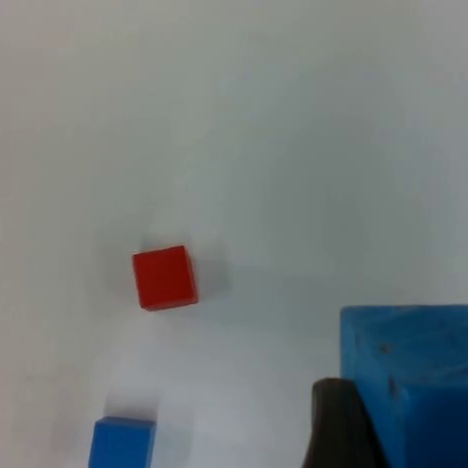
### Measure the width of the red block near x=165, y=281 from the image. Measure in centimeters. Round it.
3 cm

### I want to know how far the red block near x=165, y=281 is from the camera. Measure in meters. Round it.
0.33 m

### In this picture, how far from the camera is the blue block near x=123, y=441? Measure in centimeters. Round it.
31 cm

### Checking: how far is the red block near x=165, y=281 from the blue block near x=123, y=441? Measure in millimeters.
83 mm

